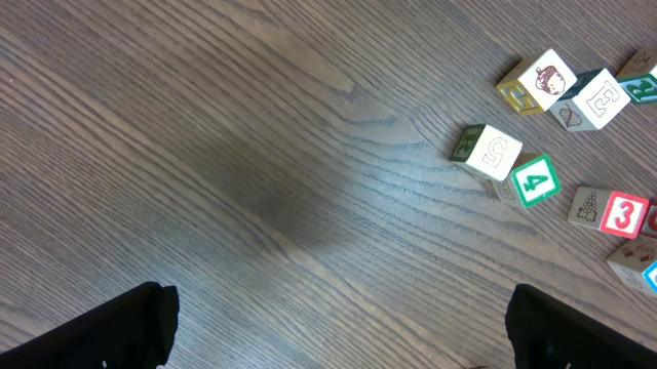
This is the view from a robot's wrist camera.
The physical width of the pale picture cube seen at (487, 152) comes out to 0.040 metres.
The distance from the camera to the pale picture cube seen at (487, 152) is 0.225 metres.
